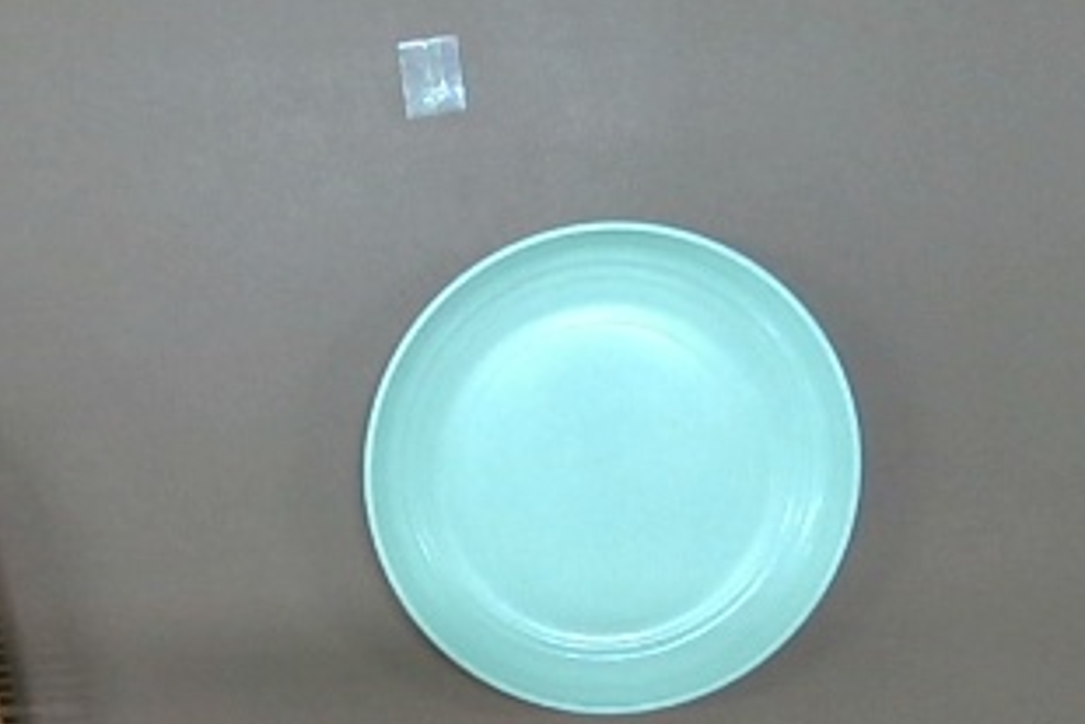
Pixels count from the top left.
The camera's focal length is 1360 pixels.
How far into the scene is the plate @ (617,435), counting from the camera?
55.9 cm
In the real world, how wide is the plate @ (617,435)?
19.5 cm
